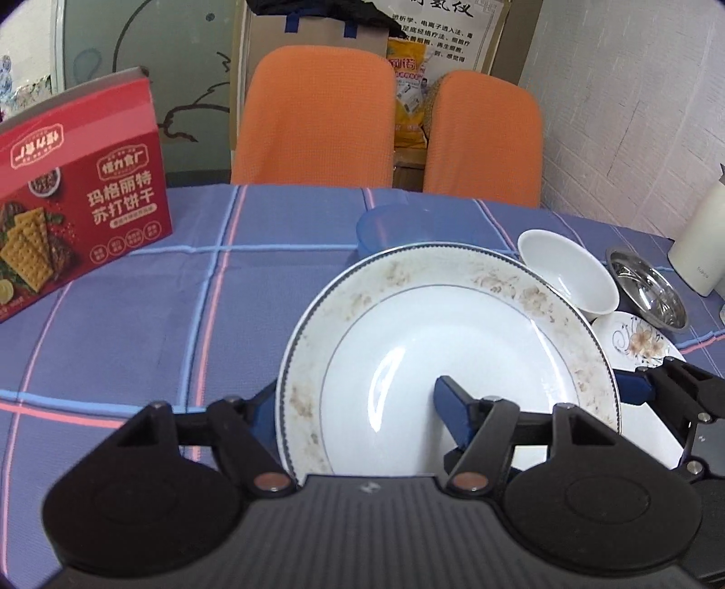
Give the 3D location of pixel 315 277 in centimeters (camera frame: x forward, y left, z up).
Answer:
(27.3, 4.8, 1.9)

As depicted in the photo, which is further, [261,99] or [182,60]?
[182,60]

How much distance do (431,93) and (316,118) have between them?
59.0 cm

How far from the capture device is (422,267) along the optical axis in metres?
0.18

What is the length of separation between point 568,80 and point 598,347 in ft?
3.70

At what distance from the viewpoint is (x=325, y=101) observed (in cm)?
65.5

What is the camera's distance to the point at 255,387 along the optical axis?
0.20 m

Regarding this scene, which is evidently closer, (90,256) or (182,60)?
(90,256)

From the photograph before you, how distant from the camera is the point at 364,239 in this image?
0.26 metres

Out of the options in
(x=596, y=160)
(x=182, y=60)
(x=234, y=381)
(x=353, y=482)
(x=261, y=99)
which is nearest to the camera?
(x=353, y=482)

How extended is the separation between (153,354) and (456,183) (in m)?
0.81

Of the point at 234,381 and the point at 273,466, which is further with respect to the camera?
the point at 234,381

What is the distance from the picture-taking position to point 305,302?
0.25 m

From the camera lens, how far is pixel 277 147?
0.69 meters

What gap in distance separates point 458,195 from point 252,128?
21.54 inches

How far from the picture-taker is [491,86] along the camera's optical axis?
0.73 m

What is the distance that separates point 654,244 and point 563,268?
1.390ft

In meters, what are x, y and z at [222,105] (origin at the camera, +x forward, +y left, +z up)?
(1.027, 0.574, 0.739)

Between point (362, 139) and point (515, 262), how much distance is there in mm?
640

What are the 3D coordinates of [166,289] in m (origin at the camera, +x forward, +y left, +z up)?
(0.234, 0.167, 0.010)

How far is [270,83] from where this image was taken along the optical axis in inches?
24.34

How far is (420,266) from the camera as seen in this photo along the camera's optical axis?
0.576ft

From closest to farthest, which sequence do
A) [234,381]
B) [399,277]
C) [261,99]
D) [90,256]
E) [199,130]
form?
[399,277]
[234,381]
[90,256]
[261,99]
[199,130]
